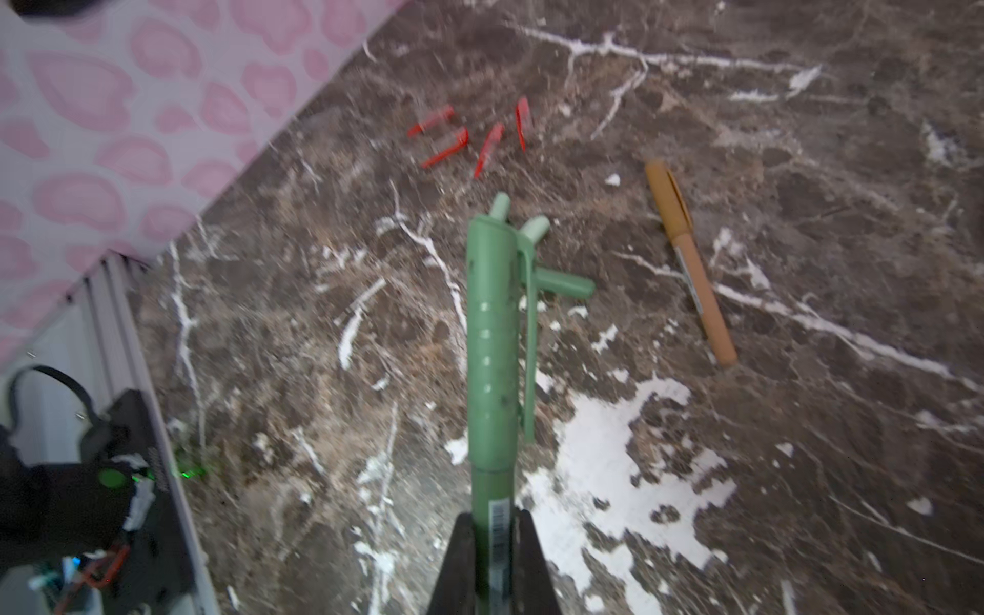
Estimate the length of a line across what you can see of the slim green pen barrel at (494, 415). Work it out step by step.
Physical size: about 1.2 cm
Endpoints: (468, 415), (517, 415)
Size in the image = 517 - 468 = 49 px
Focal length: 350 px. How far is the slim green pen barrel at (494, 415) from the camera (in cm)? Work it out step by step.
Depth = focal length * physical size / size in the image = 350 * 1.2 / 49 = 8.6 cm
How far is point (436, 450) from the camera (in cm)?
23.8
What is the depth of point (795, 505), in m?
0.17
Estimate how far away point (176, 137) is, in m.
0.43
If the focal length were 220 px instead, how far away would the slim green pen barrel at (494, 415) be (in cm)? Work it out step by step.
Depth = focal length * physical size / size in the image = 220 * 1.2 / 49 = 5.4 cm
